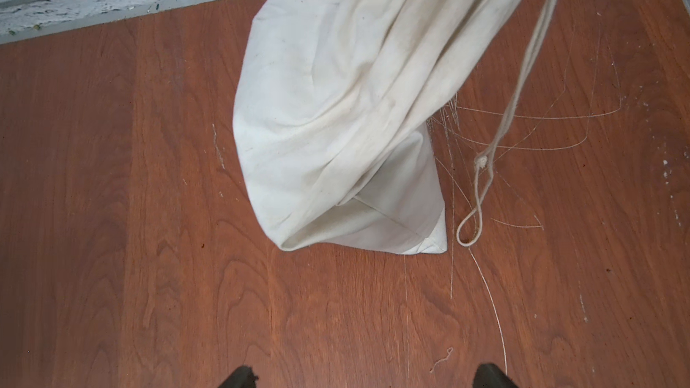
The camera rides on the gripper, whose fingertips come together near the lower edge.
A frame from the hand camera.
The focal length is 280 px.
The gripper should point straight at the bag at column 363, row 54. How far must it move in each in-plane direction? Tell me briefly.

0.3 cm to the left and 9.3 cm up, roughly.

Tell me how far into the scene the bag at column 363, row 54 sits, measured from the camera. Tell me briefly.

12.0 cm.

